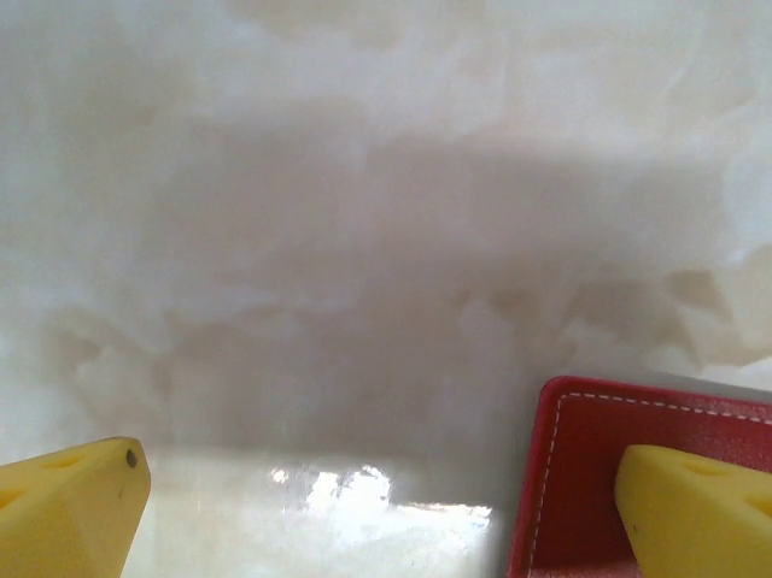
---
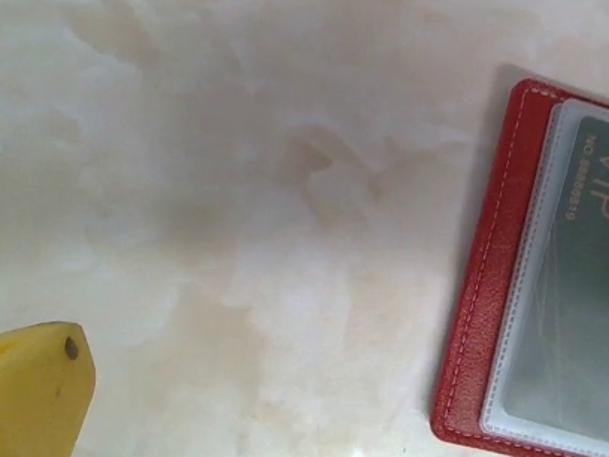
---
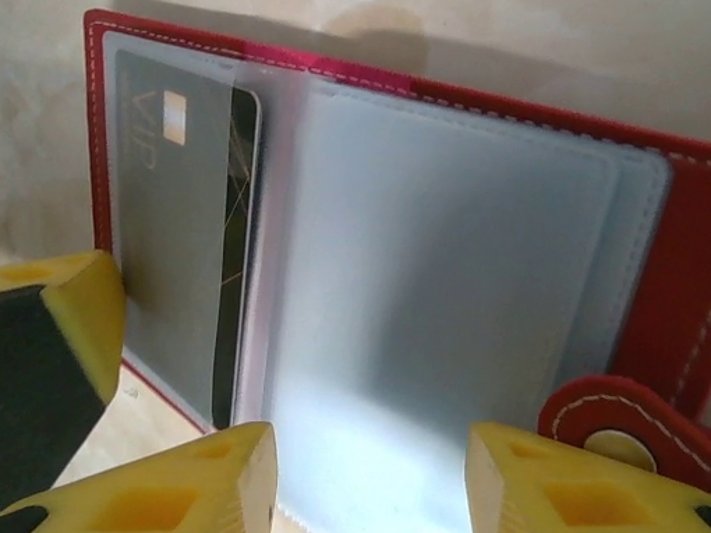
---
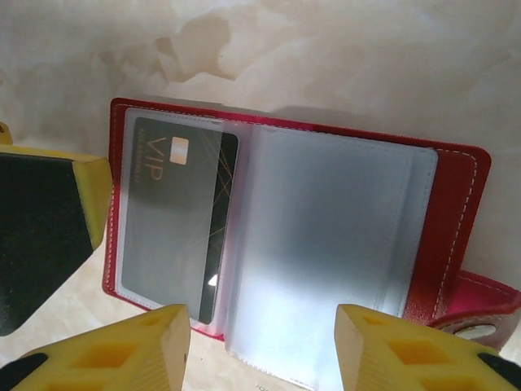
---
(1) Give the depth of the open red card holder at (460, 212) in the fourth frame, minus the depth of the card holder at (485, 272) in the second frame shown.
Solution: -6.5 cm
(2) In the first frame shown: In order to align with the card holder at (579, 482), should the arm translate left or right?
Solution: Right
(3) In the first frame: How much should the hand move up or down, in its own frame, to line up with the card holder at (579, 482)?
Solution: Down by 0.8 cm
